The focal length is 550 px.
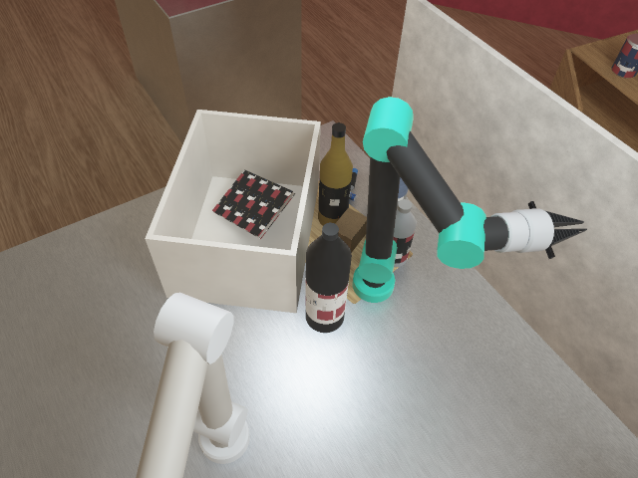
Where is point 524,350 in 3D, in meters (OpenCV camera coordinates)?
(0.449, 0.242, 1.193)

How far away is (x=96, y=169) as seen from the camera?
264.8 cm

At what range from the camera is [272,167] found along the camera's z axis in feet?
4.692

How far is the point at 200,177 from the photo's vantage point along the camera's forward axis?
1373mm

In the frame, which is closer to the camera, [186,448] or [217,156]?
[186,448]

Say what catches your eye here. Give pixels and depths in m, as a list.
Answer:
- bottle (327, 280): 1.041 m
- book (253, 203): 1.332 m
- box (352, 228): 1.308 m

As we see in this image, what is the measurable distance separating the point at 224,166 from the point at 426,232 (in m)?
0.553

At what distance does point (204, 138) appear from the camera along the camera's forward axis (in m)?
1.370

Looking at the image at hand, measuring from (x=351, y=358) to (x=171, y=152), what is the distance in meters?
1.884

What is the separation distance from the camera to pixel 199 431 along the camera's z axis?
95.1 centimetres

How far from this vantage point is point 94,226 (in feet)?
4.508

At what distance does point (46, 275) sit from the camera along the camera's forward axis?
128.2 cm

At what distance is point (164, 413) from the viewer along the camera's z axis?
666mm

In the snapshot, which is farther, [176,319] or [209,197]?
[209,197]

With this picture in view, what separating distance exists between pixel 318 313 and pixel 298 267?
105mm

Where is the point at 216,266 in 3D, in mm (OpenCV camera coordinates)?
(-210, 56, 1123)

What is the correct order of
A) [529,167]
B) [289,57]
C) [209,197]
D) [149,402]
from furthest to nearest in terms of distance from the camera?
[289,57]
[209,197]
[529,167]
[149,402]

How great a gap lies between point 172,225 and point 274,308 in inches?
11.39
